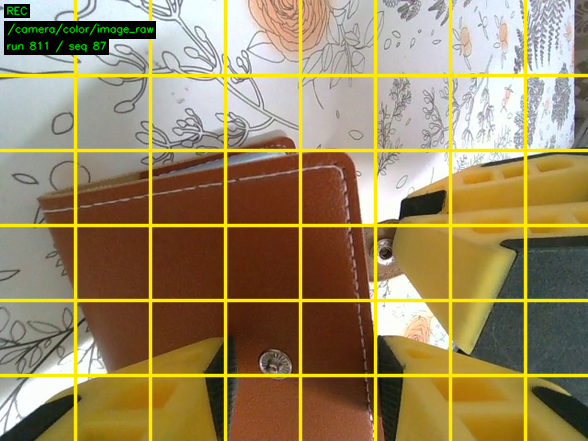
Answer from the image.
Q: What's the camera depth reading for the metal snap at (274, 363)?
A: about 9 cm
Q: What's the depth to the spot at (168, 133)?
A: about 11 cm
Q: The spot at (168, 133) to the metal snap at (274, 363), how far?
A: about 7 cm
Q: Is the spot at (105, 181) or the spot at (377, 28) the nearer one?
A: the spot at (105, 181)
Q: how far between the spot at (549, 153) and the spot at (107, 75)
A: about 15 cm
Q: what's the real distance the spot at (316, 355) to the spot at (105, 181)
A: about 7 cm
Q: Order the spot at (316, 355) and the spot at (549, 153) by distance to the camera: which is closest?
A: the spot at (316, 355)
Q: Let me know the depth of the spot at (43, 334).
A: about 9 cm
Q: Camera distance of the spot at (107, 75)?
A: about 9 cm
